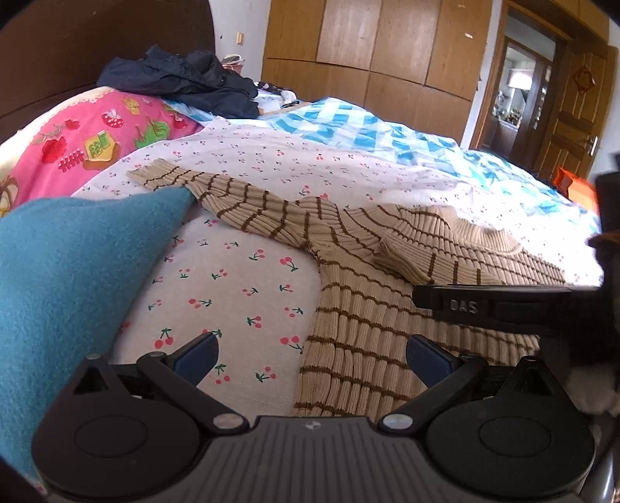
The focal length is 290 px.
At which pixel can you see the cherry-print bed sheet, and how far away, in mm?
(248, 279), 243 mm

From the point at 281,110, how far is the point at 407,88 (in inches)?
56.20

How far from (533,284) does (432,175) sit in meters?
0.323

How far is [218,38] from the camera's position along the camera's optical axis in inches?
47.58

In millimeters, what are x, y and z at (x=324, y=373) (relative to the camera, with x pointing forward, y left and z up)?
(179, -8, -68)

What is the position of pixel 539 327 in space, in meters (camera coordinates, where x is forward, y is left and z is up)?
(0.097, -0.101, -0.026)

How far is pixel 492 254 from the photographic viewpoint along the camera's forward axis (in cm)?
33.6

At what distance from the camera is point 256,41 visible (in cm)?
162.8

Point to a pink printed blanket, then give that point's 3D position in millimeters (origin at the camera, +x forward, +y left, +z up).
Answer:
[89,143], at (329, 357, 201)

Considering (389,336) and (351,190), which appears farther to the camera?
(351,190)

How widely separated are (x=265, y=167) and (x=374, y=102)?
191.0cm

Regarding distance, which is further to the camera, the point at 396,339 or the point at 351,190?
the point at 351,190

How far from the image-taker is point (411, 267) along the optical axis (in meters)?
0.262

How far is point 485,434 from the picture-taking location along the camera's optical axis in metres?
0.048

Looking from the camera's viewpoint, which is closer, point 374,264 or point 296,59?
point 374,264

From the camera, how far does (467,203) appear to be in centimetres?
44.2

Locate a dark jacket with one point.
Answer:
(186, 81)

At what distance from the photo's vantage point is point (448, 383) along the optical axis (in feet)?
0.240

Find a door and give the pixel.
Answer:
(574, 112)

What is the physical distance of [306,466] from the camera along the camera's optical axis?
4.6 cm

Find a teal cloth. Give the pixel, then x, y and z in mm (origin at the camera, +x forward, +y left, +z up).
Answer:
(70, 279), at (143, 162, -7)

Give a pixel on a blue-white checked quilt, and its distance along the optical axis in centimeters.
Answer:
[368, 132], 79.0 centimeters

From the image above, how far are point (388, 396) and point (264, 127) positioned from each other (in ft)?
2.037
